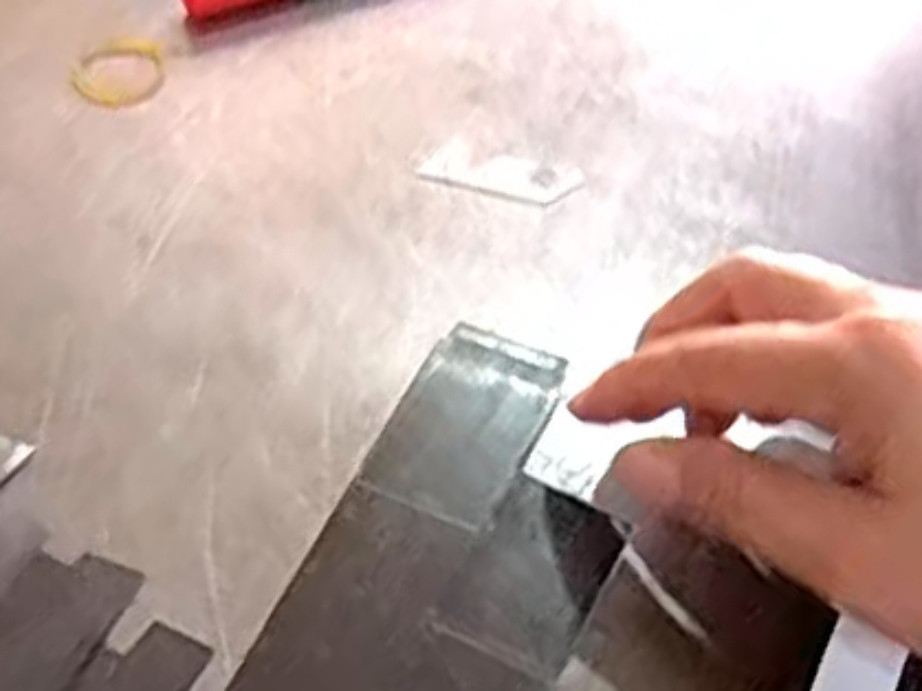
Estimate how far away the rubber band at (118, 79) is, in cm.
43.6
